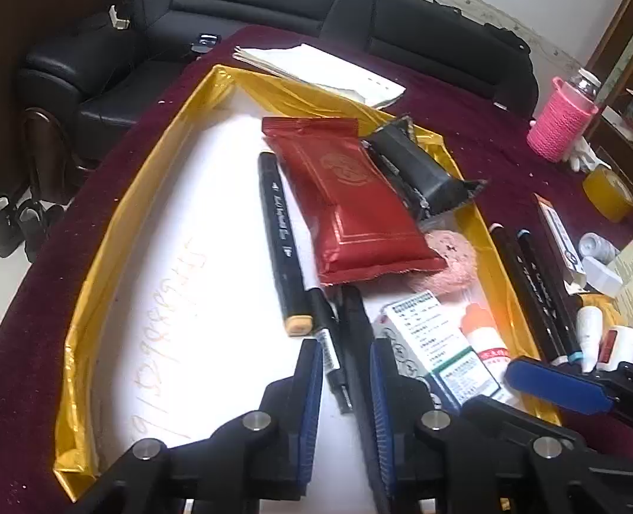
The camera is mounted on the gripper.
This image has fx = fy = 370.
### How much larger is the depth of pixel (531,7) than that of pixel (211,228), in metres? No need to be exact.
1.05 m

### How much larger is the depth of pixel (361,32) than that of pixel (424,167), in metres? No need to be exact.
0.96 m

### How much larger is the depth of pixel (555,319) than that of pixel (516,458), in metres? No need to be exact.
0.19 m

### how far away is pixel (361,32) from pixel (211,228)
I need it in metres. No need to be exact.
1.34 m

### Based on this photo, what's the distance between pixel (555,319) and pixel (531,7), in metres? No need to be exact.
1.86 m

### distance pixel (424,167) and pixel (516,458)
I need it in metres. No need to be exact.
0.23 m

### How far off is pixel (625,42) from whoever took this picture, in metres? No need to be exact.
1.05 m

